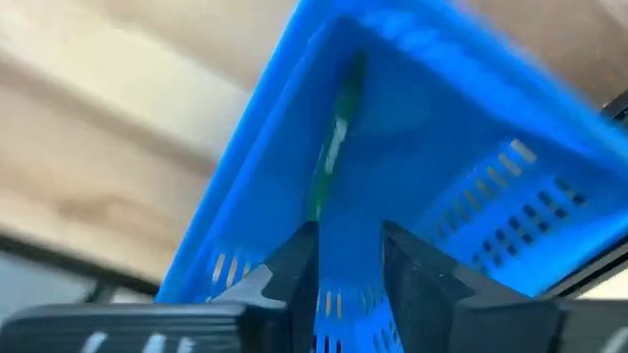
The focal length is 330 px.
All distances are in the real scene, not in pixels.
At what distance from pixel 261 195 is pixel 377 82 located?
0.243 ft

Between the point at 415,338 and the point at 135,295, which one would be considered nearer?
the point at 415,338

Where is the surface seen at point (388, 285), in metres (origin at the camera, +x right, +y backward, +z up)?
(0.022, -0.093, -0.031)

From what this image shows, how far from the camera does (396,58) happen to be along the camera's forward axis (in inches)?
4.72

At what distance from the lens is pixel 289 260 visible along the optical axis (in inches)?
2.99

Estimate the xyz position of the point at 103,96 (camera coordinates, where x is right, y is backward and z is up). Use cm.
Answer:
(-8.3, -12.9, 3.2)

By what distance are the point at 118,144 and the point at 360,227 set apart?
11.8cm

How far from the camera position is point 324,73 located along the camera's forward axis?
0.406ft

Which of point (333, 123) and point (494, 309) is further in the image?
point (333, 123)

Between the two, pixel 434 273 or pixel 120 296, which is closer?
pixel 434 273

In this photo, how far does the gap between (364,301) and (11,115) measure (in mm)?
190

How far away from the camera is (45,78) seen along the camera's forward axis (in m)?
0.125

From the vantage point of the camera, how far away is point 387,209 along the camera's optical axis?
0.160m

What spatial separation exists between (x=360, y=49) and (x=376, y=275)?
125 millimetres

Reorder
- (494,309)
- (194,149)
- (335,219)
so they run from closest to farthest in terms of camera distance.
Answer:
(494,309) < (194,149) < (335,219)

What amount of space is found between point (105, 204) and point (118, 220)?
0.011 metres

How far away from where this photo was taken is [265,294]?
0.200 feet

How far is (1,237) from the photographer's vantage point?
172mm

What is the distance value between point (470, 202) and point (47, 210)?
0.662 feet

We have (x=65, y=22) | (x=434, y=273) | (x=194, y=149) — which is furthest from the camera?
(x=194, y=149)

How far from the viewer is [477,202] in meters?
0.142

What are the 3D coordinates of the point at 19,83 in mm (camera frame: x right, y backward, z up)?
(-112, -126, 35)

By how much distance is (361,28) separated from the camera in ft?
0.374
